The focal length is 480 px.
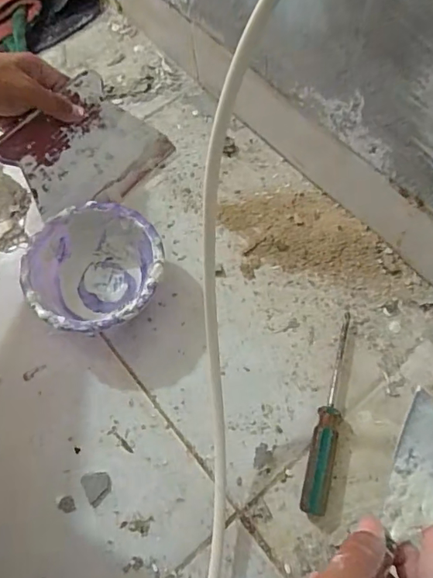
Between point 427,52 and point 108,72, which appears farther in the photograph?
point 108,72

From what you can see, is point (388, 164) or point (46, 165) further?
point (46, 165)

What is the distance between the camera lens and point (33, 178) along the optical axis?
0.496 metres

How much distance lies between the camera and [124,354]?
1.546ft

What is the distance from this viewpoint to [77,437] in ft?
1.450

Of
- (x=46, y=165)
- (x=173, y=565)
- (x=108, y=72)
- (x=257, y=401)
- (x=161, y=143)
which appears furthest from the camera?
(x=108, y=72)

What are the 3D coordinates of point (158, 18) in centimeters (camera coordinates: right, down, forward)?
(-7.1, -33.3, 58.4)

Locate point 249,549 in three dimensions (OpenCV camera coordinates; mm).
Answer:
(27, 212, 400)

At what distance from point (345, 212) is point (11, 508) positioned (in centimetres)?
42.4

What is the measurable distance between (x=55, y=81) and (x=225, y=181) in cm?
20.3

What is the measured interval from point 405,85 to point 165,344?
11.99 inches

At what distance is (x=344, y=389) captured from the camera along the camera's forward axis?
1.466 ft

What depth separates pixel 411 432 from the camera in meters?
0.324

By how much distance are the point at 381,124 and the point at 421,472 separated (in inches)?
10.34

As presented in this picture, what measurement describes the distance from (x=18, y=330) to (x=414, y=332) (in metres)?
0.390

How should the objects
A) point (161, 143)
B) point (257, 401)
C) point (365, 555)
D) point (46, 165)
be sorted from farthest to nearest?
point (161, 143) → point (46, 165) → point (257, 401) → point (365, 555)

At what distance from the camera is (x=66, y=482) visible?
427 mm

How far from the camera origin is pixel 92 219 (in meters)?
0.482

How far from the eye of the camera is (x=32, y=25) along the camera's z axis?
636 millimetres

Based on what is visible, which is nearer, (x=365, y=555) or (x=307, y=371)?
(x=365, y=555)

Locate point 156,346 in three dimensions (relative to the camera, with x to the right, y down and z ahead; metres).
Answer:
(-0.058, 0.055, 0.475)

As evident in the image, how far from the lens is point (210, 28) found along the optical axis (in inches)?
20.17

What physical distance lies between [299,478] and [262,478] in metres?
0.031
